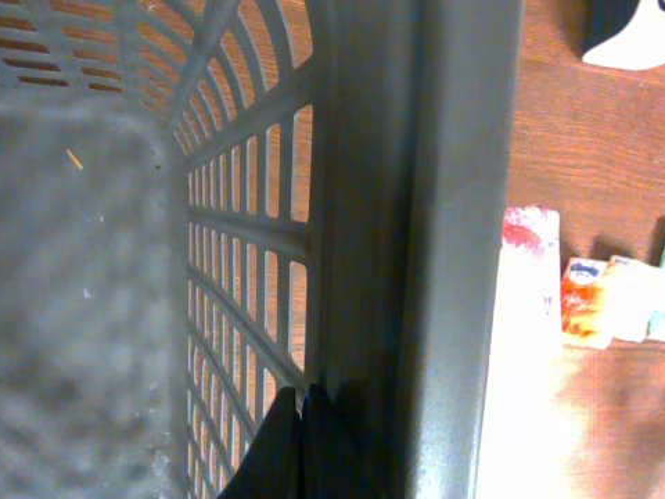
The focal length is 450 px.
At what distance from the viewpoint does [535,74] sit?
1.374 feet

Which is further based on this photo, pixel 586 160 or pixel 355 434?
pixel 586 160

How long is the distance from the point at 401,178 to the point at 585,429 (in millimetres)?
533

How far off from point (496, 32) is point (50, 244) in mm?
308

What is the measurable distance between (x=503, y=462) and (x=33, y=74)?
19.94 inches

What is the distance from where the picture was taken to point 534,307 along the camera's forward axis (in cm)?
36.5

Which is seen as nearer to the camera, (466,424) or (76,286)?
(466,424)

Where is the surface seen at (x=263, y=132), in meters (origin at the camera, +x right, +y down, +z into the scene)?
(-0.023, -0.039, 0.148)

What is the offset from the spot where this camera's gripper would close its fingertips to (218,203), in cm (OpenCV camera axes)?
(-5.0, -5.7, 12.5)

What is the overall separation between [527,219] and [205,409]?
0.910 feet

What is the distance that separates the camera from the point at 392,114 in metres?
0.07

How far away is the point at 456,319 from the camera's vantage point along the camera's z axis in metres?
0.07

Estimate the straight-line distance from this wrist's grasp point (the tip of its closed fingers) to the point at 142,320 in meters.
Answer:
0.25

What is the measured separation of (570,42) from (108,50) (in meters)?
0.40

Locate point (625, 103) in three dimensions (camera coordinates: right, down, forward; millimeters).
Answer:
(290, -145, 460)

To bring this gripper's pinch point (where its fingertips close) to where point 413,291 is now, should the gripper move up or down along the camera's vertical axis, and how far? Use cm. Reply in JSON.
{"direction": "up", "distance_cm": 2.8}

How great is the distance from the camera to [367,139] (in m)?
0.07

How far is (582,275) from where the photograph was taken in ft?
1.43

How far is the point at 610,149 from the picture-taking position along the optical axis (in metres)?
0.46

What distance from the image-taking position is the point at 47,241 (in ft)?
0.94

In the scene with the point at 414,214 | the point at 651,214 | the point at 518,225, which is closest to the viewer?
the point at 414,214

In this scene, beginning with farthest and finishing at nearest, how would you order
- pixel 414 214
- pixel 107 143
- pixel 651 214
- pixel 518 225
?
1. pixel 651 214
2. pixel 518 225
3. pixel 107 143
4. pixel 414 214

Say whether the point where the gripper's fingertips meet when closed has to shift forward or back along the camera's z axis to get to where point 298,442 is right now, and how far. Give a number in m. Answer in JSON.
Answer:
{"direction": "back", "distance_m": 0.021}

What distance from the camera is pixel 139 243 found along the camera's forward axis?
0.30 metres

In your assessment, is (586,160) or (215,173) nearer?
(215,173)

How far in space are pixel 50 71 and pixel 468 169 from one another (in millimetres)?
273

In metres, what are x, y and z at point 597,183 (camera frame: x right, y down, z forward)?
(0.262, -0.065, 0.458)
